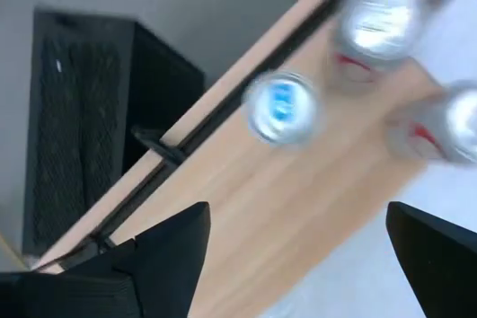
**Question:** Moving from the silver Coke can near <458, 128> to the blue pull-tab, does the horizontal pixel coordinate increase?
A. yes
B. no
**Answer:** B.

**Question:** To look directly at the silver-topped can near <380, 25>, should a person sharing the camera's viewpoint turn left or right?
A. right
B. left
**Answer:** A.

**Question:** Shifting my gaze from the silver-topped can near <380, 25> to the silver Coke can near <458, 128> in this shot, do my eyes move right or left?
A. right
B. left
**Answer:** A.

